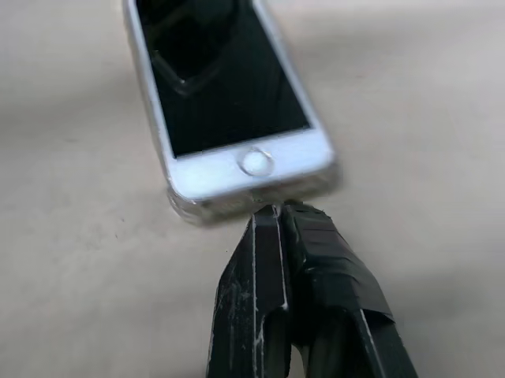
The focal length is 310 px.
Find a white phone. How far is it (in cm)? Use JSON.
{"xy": [241, 139], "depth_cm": 10.6}
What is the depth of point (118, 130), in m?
0.115
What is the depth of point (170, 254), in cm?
10.1
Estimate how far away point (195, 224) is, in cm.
10.4
